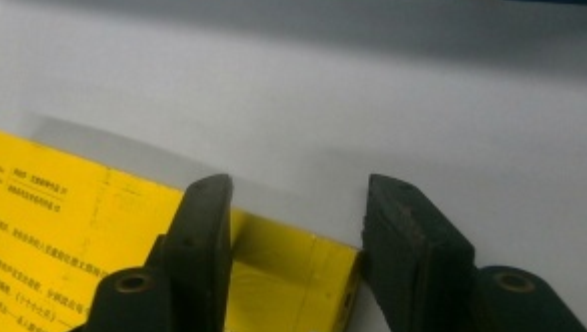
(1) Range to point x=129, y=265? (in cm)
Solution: about 10.7 cm
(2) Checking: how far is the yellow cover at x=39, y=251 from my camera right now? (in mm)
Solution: about 119 mm
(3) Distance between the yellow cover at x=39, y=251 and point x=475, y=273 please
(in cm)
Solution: about 11.3 cm
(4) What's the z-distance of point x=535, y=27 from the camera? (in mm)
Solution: about 111 mm
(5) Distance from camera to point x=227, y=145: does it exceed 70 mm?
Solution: yes
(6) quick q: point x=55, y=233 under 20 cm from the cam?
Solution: yes
